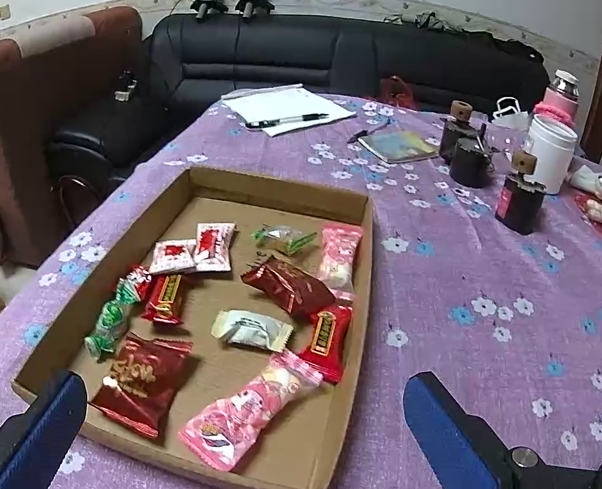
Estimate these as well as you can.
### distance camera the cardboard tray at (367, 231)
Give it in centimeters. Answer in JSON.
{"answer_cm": 35.5}

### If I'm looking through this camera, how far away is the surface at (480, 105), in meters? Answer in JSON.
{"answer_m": 1.410}

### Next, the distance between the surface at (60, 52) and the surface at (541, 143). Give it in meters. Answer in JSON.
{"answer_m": 1.465}

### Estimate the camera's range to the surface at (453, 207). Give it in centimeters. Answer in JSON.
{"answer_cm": 45.4}

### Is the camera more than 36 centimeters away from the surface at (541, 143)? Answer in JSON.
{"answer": true}

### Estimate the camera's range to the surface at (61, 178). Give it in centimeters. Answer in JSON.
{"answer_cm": 121.9}

